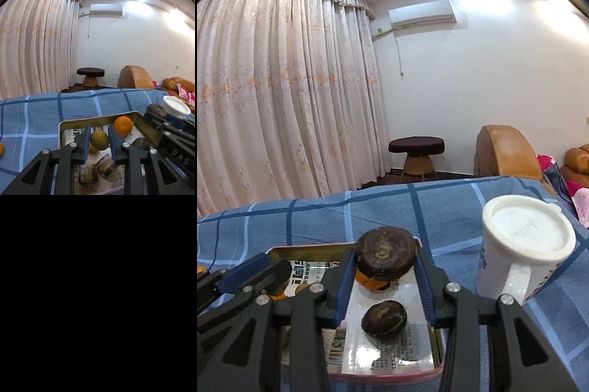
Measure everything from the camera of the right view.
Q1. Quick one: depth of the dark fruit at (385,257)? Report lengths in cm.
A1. 10.1 centimetres

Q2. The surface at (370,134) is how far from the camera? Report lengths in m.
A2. 2.080 metres

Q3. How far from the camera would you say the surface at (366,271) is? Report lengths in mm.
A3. 99 millimetres

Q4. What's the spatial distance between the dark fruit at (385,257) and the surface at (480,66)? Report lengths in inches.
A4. 94.9 inches

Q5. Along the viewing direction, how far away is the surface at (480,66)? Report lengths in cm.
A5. 159.6 centimetres

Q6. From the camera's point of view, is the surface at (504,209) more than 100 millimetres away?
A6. yep

